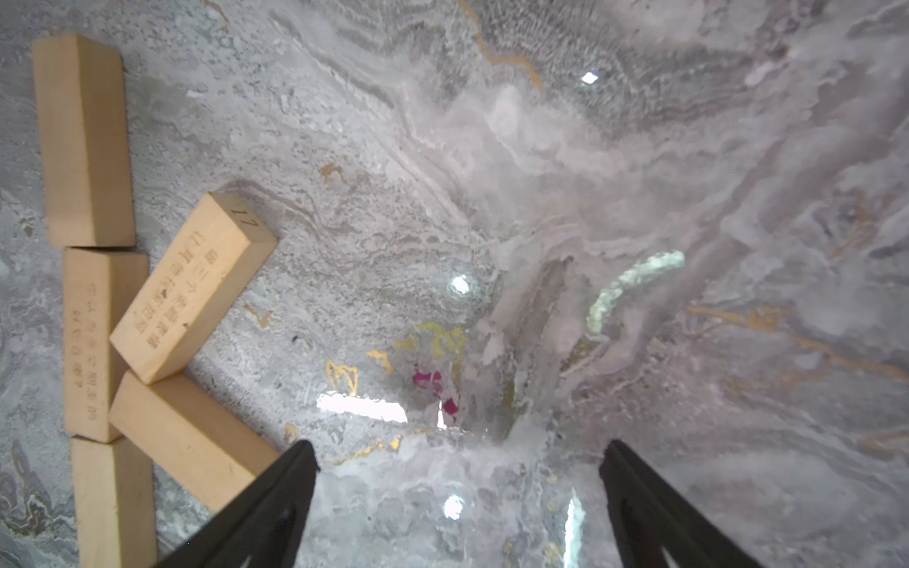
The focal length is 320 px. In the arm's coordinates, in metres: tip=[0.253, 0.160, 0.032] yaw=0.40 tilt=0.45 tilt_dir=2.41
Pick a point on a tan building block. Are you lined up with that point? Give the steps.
Tan building block: pixel (222, 245)
Going straight down, the gripper lands at: (468, 423)
Offset right in the picture ~ -0.088 m
Offset up in the picture ~ 0.060 m
Picture right, in the arm's axes = (cos(yaw), sin(yaw)) = (cos(0.40), sin(0.40)) = (0.921, 0.389)
Picture up, in the arm's axes = (-sin(yaw), cos(yaw)) = (-0.389, 0.921)
Move = offset right * picture right + offset up * picture up = -0.088 * (0.921, 0.389) + 0.060 * (-0.389, 0.921) = (-0.104, 0.021) m
New position = tip + move = (0.253, 0.160) + (-0.104, 0.021) = (0.149, 0.181) m
Length of the move = sqrt((-0.104)**2 + 0.021**2) = 0.106 m
Lined up (within 0.02 m)? 0.106 >= 0.02, so no
